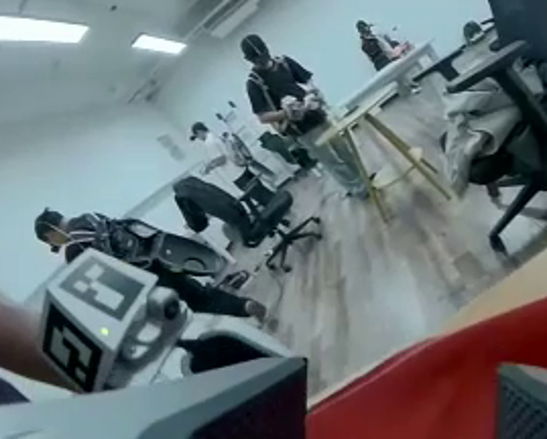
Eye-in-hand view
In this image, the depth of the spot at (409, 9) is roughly 4.310 meters.
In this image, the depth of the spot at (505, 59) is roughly 0.550 meters.
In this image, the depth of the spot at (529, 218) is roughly 0.984 meters.
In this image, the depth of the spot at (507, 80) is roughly 0.584 meters.
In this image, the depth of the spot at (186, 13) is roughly 4.780 meters.
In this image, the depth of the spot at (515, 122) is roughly 0.661 meters.
